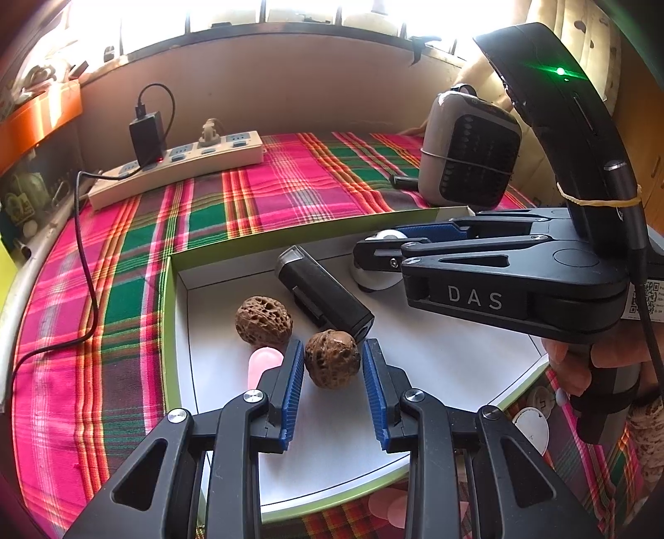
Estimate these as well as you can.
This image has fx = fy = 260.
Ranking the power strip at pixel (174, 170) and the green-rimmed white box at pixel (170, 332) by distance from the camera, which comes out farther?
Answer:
The power strip.
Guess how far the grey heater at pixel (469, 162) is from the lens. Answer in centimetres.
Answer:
Looks like 21.0 cm.
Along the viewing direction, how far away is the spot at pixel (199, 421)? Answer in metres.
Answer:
Somewhere near 0.066 m.
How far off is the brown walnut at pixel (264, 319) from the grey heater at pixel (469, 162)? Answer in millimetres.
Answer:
~238 mm
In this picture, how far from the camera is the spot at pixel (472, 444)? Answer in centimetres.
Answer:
The spot at pixel (472, 444) sits about 6.0 cm away.
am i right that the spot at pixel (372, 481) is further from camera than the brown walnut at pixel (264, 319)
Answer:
no
